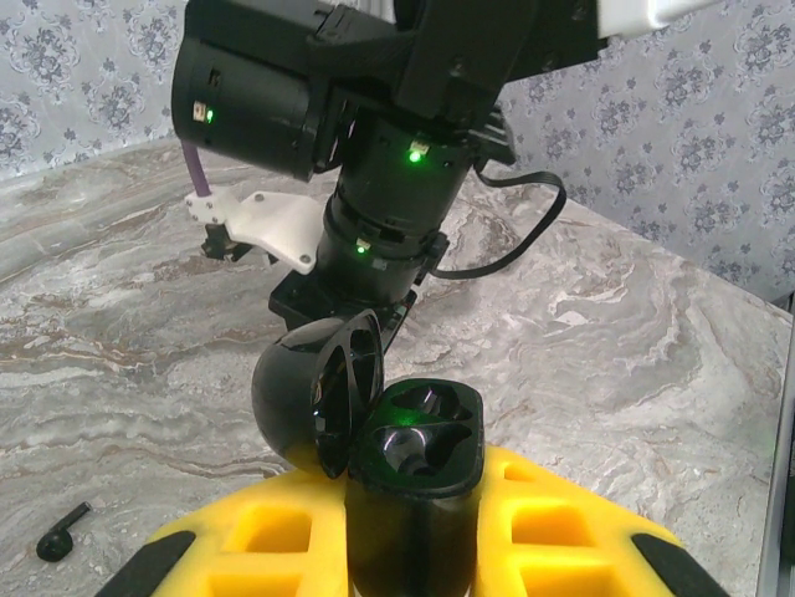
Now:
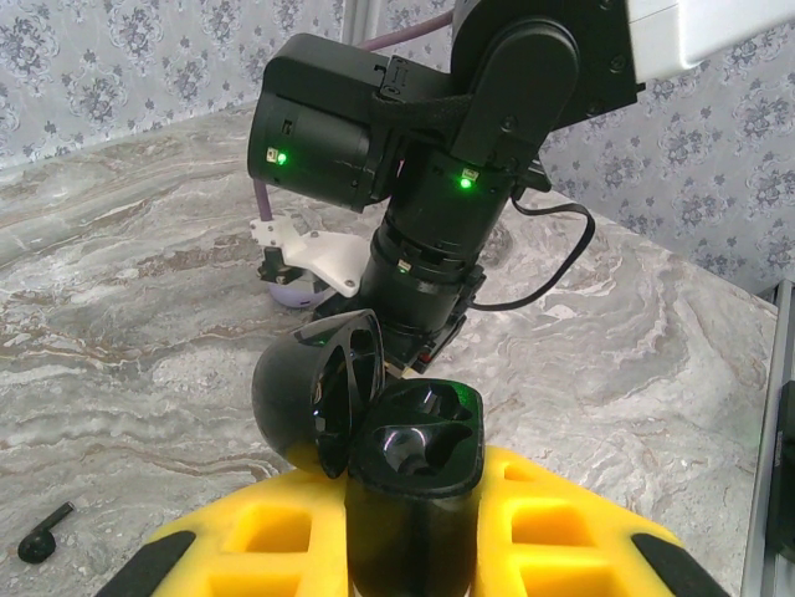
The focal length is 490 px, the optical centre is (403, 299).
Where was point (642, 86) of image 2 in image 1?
moved
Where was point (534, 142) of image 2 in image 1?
moved
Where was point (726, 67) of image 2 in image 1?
[739, 74]
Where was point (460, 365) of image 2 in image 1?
[470, 370]
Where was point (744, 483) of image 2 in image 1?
[758, 493]
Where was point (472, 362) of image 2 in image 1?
[483, 368]
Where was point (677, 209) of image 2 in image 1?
[690, 216]
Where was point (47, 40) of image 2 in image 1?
[69, 49]
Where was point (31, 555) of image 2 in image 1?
[49, 553]
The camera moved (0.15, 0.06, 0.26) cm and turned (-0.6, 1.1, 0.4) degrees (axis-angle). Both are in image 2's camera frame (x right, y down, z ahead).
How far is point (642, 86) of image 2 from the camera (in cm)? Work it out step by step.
In image 1: it moved, so can't triangulate
Depth by eye ≈ 18.7 cm
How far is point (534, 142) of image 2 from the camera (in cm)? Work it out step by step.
In image 1: it moved, so can't triangulate
Depth by eye ≈ 19.2 cm
